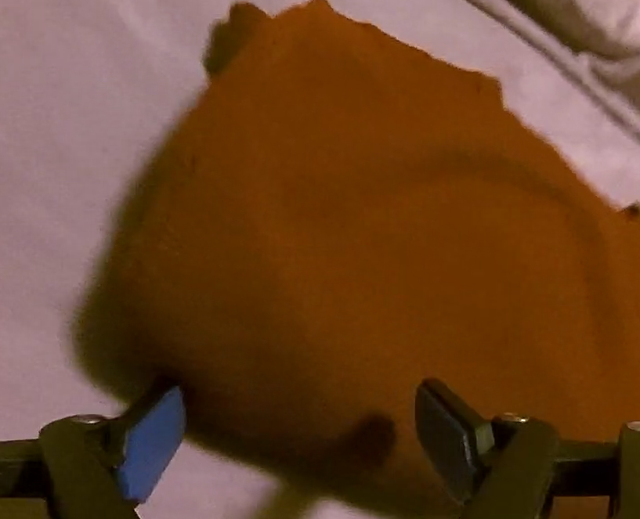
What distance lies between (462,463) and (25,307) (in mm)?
121

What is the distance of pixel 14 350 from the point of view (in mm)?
142

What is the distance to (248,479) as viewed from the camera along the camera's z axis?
16.0 cm

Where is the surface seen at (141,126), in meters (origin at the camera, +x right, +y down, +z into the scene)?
(-0.065, -0.049, 0.205)

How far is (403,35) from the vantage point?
361 mm

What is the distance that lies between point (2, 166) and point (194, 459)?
0.355 ft

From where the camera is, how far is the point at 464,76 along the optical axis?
0.324 metres

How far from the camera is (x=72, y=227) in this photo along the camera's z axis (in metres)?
0.170

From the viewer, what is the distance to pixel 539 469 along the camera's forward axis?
0.083m

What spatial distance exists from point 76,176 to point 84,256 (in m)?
0.030

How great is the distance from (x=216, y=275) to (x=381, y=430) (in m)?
0.063

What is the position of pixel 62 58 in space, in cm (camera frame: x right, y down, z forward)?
(-9.8, -7.7, 19.9)

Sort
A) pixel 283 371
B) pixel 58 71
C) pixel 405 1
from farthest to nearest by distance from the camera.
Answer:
pixel 405 1 > pixel 58 71 > pixel 283 371

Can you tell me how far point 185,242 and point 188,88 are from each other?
3.96 inches

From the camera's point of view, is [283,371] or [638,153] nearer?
[283,371]

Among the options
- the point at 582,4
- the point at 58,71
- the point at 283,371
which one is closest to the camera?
the point at 283,371

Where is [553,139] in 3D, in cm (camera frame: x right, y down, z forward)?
(17.6, -8.9, 40.9)

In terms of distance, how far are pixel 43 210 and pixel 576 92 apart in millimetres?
493

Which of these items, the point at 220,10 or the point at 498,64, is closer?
the point at 220,10

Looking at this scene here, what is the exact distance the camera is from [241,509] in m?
0.155

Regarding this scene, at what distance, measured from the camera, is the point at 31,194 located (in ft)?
0.548

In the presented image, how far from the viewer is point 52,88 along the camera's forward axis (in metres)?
0.190
